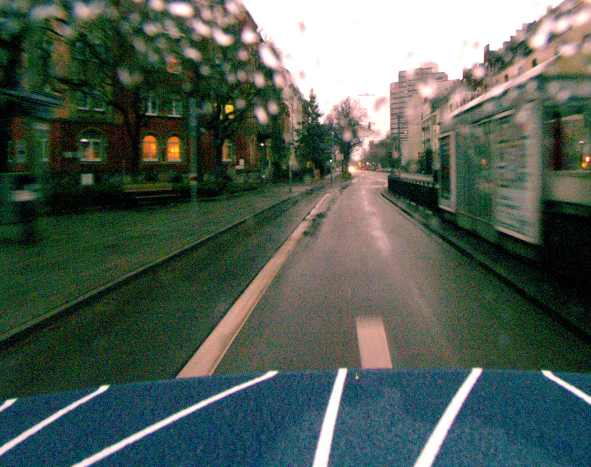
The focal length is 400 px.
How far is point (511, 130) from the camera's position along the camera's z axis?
17.4 ft

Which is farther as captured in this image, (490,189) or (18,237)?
(18,237)

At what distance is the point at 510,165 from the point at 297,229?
6.42 m

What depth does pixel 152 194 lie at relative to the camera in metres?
15.9

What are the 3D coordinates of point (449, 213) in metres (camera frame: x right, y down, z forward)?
(3.63, -0.44, 8.97)

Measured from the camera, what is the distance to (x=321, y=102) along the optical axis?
55021 millimetres

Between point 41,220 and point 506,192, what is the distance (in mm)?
8775

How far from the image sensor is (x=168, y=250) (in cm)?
843

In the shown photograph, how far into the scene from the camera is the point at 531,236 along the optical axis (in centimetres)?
485

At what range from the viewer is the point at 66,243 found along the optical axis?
9131mm

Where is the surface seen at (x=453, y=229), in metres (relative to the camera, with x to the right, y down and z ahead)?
(3.81, -0.09, 9.23)

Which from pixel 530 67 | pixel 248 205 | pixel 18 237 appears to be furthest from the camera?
pixel 530 67

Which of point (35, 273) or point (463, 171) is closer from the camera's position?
point (35, 273)

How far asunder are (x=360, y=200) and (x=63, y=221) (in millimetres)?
12535

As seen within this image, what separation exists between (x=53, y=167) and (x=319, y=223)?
1080 inches

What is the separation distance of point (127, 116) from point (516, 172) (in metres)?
30.7

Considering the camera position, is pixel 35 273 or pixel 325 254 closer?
pixel 35 273

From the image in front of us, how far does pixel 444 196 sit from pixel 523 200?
4.31 meters

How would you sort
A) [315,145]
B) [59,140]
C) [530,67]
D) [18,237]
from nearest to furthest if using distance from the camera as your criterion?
[18,237]
[59,140]
[530,67]
[315,145]

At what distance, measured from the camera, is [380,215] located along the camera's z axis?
13.5 metres

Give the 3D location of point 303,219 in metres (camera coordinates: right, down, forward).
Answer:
(0.35, -0.49, 13.37)

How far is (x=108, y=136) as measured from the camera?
3306 centimetres

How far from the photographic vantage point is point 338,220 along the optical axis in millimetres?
12534
